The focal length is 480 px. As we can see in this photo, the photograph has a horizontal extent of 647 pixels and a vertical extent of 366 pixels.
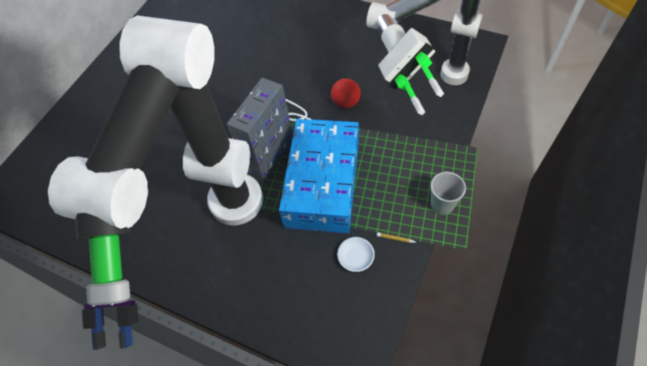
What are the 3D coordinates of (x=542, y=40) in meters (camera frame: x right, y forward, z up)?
(1.063, 2.349, 0.694)

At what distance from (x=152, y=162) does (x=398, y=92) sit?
2.281ft

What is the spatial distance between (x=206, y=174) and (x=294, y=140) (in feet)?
0.841

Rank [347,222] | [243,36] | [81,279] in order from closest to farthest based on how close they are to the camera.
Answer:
[81,279]
[347,222]
[243,36]

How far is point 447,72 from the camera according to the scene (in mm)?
1330

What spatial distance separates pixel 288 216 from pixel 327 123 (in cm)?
25.9

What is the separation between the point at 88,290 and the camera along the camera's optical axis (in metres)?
0.764

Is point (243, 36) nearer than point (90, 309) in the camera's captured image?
No

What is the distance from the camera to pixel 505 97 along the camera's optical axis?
2186 millimetres

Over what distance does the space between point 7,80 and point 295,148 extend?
0.776 m

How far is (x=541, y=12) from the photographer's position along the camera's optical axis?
2444mm

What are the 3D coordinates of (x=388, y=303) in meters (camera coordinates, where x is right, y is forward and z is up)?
(0.142, 1.054, -0.261)

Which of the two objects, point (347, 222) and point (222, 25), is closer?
point (347, 222)

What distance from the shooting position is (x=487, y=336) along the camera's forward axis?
65.57 inches

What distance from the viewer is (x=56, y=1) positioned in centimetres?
130.9

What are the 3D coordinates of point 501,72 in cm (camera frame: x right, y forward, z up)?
(83.2, 226.2, 51.5)

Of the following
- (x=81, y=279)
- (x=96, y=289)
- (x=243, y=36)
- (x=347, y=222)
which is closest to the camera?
(x=96, y=289)

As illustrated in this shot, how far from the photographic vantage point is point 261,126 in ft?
3.590

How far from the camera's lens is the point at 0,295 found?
6.123 ft

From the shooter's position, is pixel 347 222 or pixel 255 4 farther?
pixel 255 4

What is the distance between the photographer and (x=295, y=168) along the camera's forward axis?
1.135 meters

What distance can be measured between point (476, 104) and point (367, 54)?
1.153 feet

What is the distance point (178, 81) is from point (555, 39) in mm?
2154
